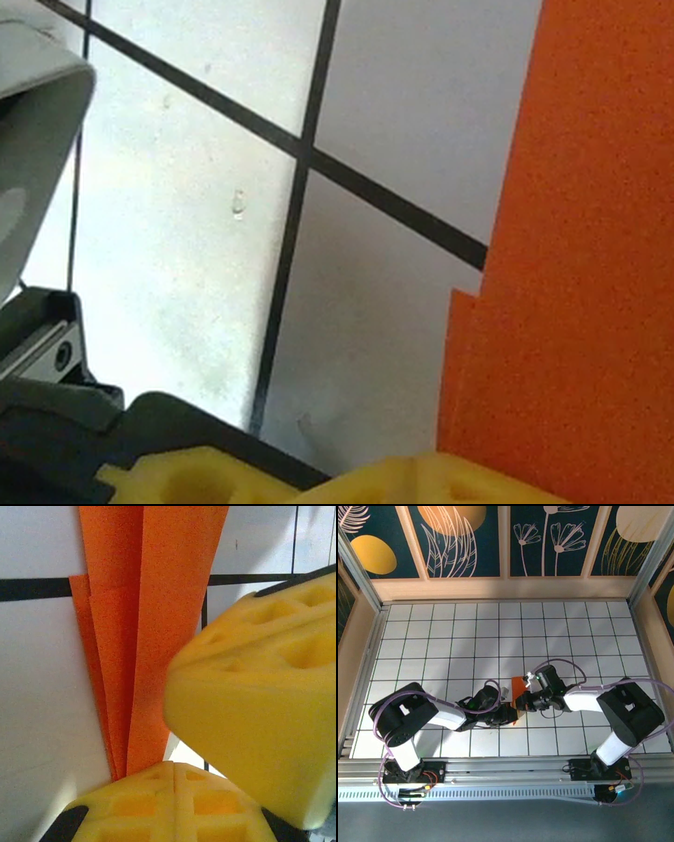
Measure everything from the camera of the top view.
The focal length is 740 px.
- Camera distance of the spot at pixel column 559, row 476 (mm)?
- 74 mm.
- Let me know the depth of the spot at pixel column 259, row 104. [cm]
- 14 cm.
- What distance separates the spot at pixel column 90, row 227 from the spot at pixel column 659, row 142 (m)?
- 0.18 m.
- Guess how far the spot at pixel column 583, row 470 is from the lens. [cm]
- 7 cm.
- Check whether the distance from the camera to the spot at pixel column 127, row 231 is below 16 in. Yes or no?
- Yes.
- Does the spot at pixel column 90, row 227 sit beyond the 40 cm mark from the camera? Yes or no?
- No.
